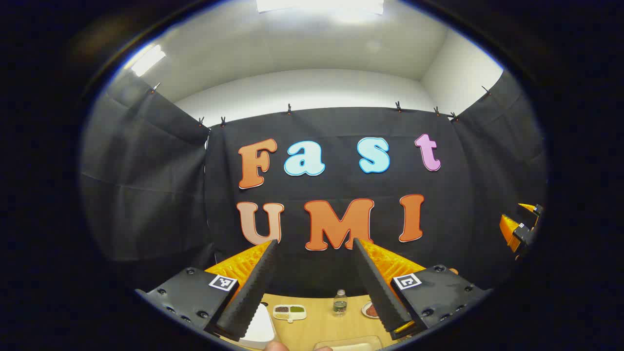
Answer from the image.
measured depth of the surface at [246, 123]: 1058 millimetres
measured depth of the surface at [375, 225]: 675 millimetres
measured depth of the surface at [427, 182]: 665 millimetres
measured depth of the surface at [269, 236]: 797 millimetres
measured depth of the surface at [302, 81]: 2114 millimetres
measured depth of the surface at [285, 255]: 742 millimetres
